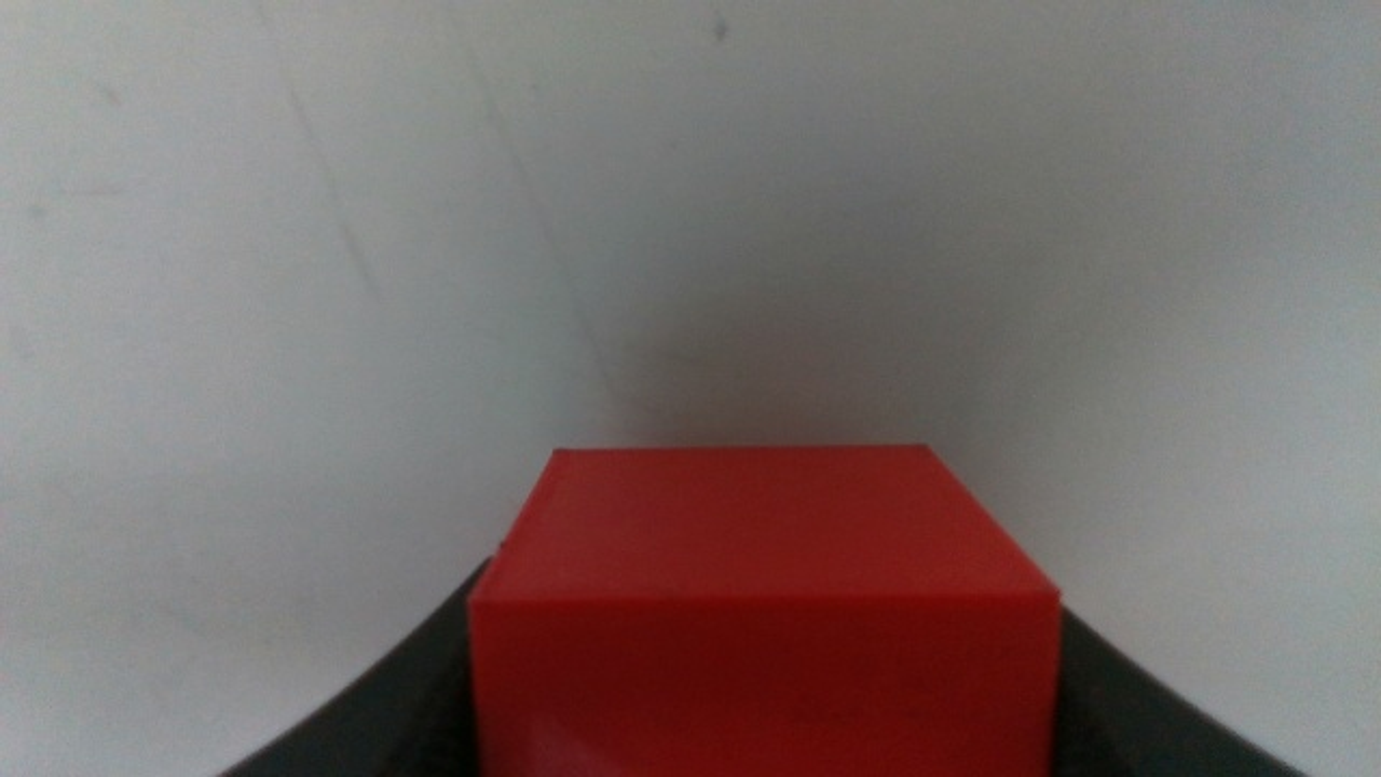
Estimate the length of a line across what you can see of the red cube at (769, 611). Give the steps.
Real span: about 5.1 cm
Endpoints: (469, 611), (1060, 611)
Apparent span = 1060 - 469 = 591 px
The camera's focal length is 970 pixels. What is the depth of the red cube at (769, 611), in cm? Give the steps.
Depth = focal length * real span / apparent span = 970 * 5.1 / 591 = 8.4 cm
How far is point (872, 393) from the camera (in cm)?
13.5
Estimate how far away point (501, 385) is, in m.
0.135
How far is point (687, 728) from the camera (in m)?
0.084
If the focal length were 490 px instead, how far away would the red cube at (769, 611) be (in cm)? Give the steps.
Depth = focal length * real span / apparent span = 490 * 5.1 / 591 = 4.2 cm
